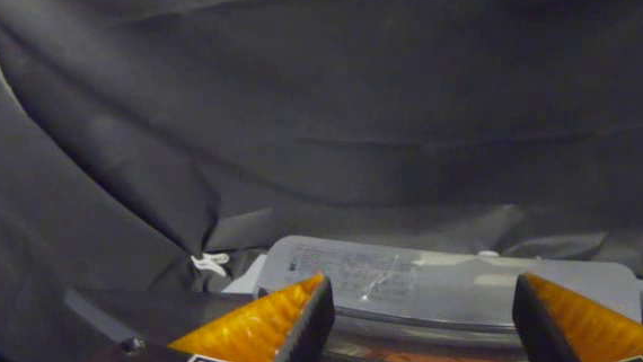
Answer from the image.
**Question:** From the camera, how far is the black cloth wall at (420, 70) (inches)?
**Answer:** The black cloth wall at (420, 70) lies at roughly 16.4 inches from the camera.

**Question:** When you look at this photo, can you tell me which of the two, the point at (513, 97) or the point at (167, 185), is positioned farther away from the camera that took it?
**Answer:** Measured from the camera, the farther of the point at (513, 97) and the point at (167, 185) is the point at (167, 185).

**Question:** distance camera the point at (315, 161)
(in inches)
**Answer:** The point at (315, 161) has a depth from the camera of 26.8 inches.

